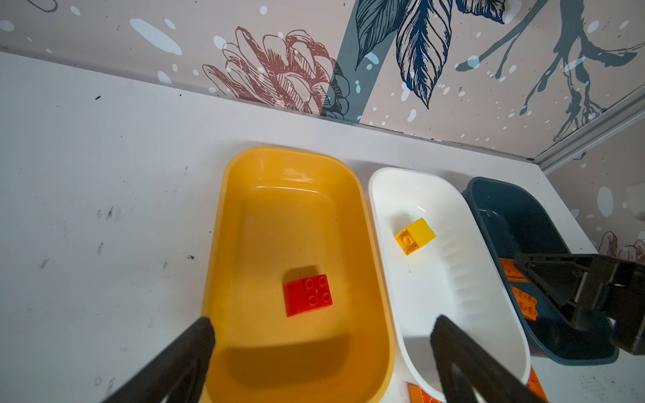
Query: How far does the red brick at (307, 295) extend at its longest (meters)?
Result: 0.049 metres
